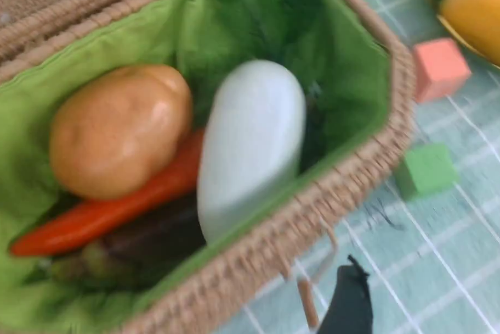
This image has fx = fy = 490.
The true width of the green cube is 4.3 centimetres.
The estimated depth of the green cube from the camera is 36.5 centimetres.
